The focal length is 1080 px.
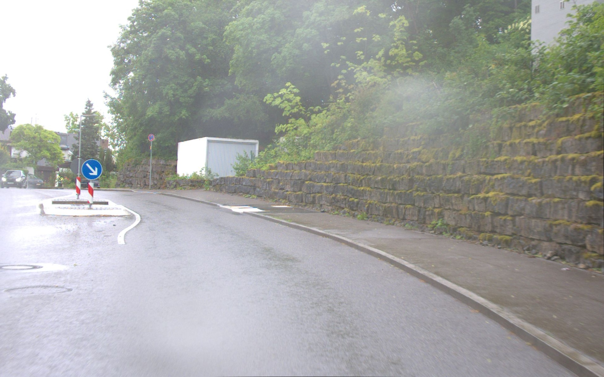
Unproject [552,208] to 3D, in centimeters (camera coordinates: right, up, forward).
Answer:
(415, -38, 1769)

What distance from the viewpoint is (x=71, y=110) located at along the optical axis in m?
31.2

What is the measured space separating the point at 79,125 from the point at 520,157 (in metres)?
14.9

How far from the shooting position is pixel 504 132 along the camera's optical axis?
72.9 ft

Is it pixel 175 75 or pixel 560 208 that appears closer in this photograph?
pixel 560 208

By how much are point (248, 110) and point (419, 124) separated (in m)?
33.9

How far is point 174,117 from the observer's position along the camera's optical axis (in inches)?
2464

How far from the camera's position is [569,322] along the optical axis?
10474 mm

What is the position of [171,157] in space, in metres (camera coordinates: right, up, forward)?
(-7.65, 1.63, 64.39)

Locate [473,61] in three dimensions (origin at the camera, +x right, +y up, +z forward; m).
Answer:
(7.40, 5.21, 45.85)

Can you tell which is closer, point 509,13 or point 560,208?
point 560,208

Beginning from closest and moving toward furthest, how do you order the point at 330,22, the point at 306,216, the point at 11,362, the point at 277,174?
the point at 11,362
the point at 306,216
the point at 277,174
the point at 330,22

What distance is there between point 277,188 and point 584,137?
25339 mm

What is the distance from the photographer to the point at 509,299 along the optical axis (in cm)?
1227

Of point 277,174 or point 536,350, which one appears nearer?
point 536,350

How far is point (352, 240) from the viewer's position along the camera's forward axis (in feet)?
71.9

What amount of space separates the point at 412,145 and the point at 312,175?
31.7 feet

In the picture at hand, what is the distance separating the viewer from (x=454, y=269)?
15793mm

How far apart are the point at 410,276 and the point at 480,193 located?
681cm

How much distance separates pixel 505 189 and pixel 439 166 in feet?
16.8

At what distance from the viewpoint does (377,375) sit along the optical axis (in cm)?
813

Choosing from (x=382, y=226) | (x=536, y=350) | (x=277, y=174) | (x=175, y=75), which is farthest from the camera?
(x=175, y=75)

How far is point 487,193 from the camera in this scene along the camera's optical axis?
858 inches
